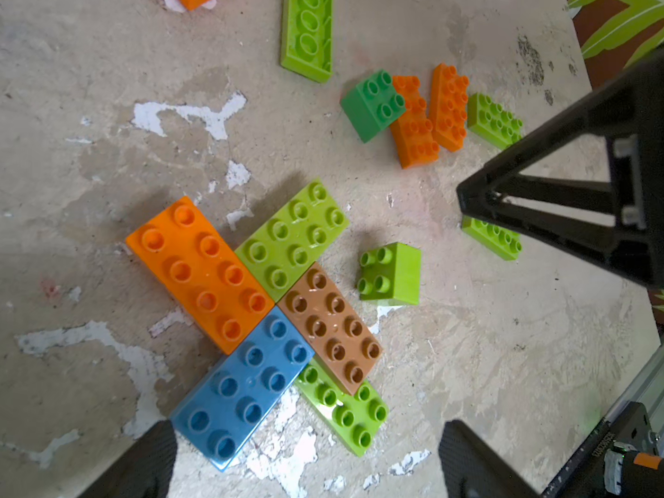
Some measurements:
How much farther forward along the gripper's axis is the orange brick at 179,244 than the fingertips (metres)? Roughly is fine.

roughly 0.06 m

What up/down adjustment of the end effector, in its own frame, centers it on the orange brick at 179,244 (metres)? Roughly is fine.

up: 0.03 m

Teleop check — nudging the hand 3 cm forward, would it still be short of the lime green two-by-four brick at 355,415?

yes

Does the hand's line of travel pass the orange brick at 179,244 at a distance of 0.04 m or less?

no

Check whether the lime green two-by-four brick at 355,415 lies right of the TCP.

yes

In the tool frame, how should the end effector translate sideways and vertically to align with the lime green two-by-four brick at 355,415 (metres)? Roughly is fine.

right: 0.02 m and down: 0.07 m

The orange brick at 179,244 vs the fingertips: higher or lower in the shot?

higher

